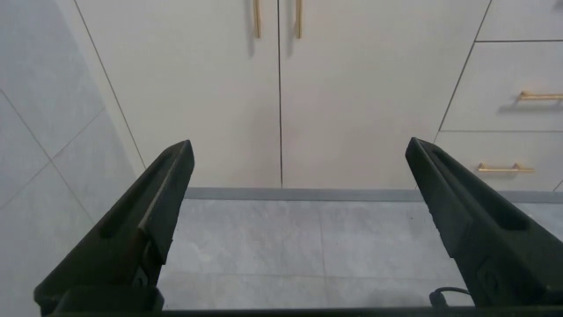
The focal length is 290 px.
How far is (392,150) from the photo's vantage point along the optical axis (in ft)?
2.677

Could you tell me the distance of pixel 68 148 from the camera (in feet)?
1.925

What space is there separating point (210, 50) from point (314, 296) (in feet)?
2.220

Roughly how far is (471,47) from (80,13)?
2.736 feet

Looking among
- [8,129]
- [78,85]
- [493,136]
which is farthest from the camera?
[493,136]

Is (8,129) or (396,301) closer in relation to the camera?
(8,129)

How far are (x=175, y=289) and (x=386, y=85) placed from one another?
774 mm

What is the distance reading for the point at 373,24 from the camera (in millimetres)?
595

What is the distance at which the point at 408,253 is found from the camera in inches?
34.17

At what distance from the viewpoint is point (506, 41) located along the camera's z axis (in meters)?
0.620

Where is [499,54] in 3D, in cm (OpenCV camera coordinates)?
(48.9, -24.1, 63.7)

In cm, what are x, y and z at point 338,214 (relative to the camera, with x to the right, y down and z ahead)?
(19.0, 17.9, 96.6)

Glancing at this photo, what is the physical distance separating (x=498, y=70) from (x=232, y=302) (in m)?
0.876

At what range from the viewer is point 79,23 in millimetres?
583

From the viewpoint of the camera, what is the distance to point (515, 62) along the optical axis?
2.136 ft

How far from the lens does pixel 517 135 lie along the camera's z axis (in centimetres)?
78.3

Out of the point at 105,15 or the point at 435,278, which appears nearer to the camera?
the point at 105,15

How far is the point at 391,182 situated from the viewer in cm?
90.6

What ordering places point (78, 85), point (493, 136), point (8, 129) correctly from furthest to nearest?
1. point (493, 136)
2. point (78, 85)
3. point (8, 129)

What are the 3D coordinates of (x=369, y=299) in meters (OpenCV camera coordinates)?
(0.236, 0.376, 0.772)

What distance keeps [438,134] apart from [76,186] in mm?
902

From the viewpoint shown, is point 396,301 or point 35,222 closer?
point 35,222

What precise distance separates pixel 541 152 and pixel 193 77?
996 millimetres
